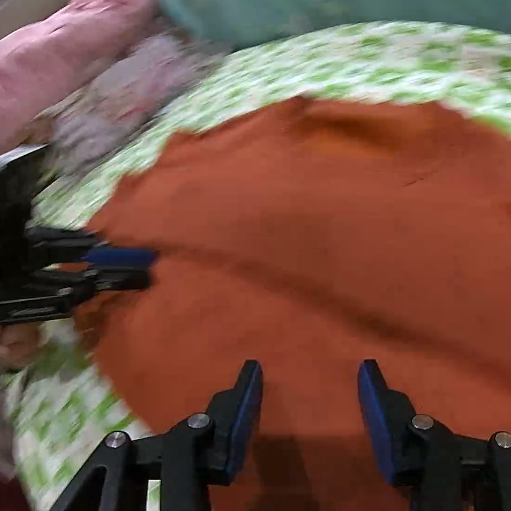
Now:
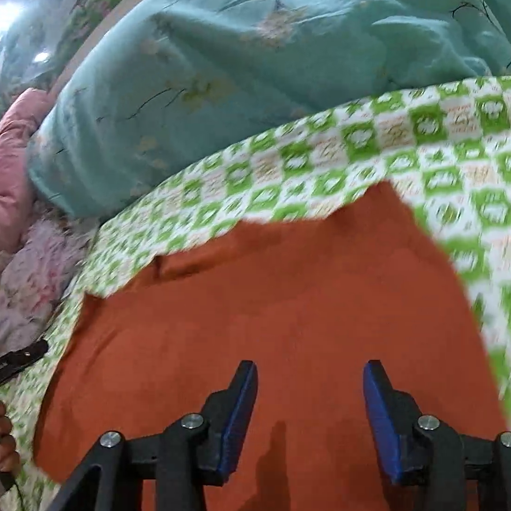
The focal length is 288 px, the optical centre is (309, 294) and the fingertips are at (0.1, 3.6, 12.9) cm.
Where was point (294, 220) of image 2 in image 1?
[501, 134]
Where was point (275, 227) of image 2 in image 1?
[475, 128]
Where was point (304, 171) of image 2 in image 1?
out of view
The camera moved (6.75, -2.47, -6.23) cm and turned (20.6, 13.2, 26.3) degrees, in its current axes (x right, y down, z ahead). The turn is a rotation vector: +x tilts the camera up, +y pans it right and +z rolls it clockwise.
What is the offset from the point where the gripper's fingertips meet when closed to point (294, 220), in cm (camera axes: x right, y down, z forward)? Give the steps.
Same point in image 1: (501, 134)
Lens distortion: too large to triangulate
Estimated depth ≈ 26.8 cm
Right of the camera ≈ -1.4 cm
Down from the camera ≈ -7.1 cm
Offset = (right, down, depth) - fingertips = (-1.4, -7.1, 26.8) - (0.1, 3.6, 12.9) = (-1.5, -10.7, 13.9) cm
Between the fingers? no
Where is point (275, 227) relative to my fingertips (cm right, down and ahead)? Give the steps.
Same point in image 1: (475, 128)
Lens distortion: too large to triangulate
Estimated depth ≈ 26.9 cm
Right of the camera ≈ -3.3 cm
Down from the camera ≈ -6.4 cm
Offset = (right, down, depth) - fingertips = (-3.3, -6.4, 26.9) - (0.1, 3.6, 12.9) = (-3.4, -10.0, 14.0) cm
Between the fingers? no
